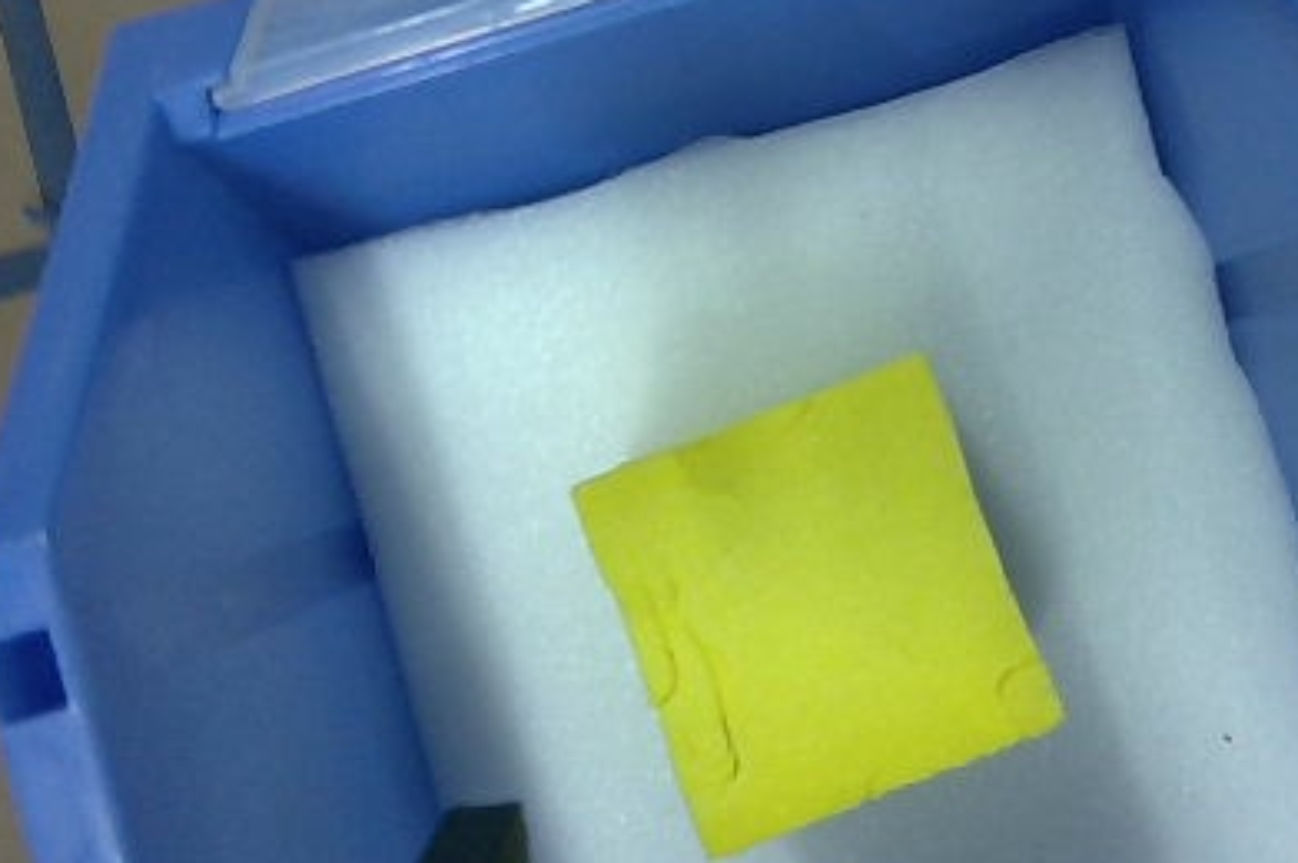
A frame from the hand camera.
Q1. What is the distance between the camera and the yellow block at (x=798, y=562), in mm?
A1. around 235 millimeters

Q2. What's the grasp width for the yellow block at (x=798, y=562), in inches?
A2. around 2.2 inches

